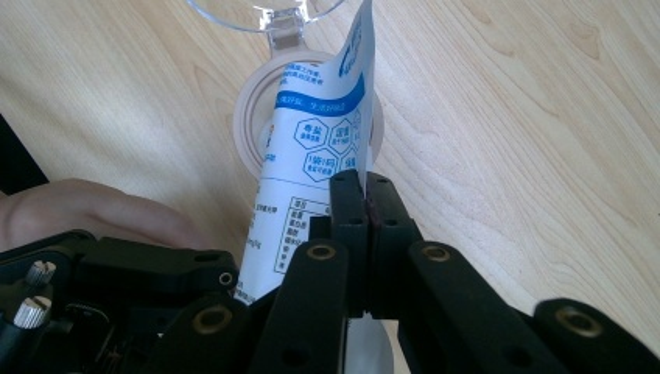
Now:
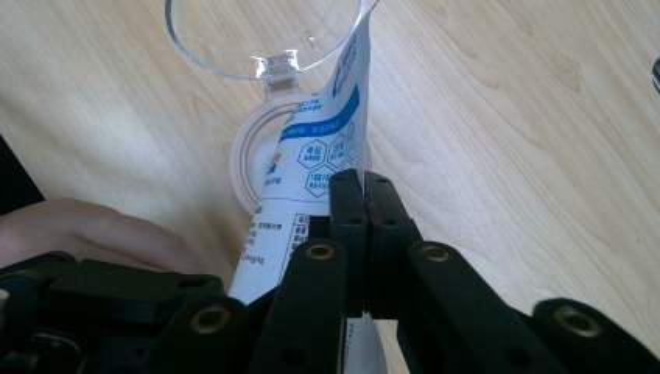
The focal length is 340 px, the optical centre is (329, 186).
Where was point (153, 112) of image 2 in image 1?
[153, 83]
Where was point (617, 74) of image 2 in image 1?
[639, 39]
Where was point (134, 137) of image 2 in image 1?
[134, 109]
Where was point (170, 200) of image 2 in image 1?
[172, 173]
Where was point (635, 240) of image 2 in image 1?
[656, 214]
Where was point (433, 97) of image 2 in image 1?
[444, 65]
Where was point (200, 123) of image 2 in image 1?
[201, 94]
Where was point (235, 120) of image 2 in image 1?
[239, 91]
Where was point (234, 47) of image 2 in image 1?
[236, 14]
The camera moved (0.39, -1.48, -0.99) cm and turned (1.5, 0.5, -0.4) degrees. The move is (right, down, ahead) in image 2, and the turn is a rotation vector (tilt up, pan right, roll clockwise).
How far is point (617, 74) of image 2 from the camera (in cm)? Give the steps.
Same point in image 1: (639, 39)
Lens distortion: small
Without the rotation = (639, 39) rotated by (-1.5, -0.5, 0.4) degrees = (631, 53)
Parallax in y = 53 - 74 = -21 px
Pixels from centre = 53 - 186 = -133 px
Depth = (focal length × move down - pixels from centre × move ahead) / parallax = (340 × (-1.48) - (-133) × (-0.99)) / (-21) = (-503.2 - 131.67) / (-21) = -634.87 / (-21) = 30.2 cm
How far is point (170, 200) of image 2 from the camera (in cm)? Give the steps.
Same point in image 1: (172, 173)
Lens distortion: small
Without the rotation = (172, 173) rotated by (-1.5, -0.5, 0.4) degrees = (169, 181)
Parallax in y = 181 - 200 = -19 px
Pixels from centre = 181 - 186 = -5 px
Depth = (focal length × move down - pixels from centre × move ahead) / parallax = (340 × (-1.48) - (-5) × (-0.99)) / (-19) = (-503.2 - 4.95) / (-19) = -508.15 / (-19) = 26.7 cm
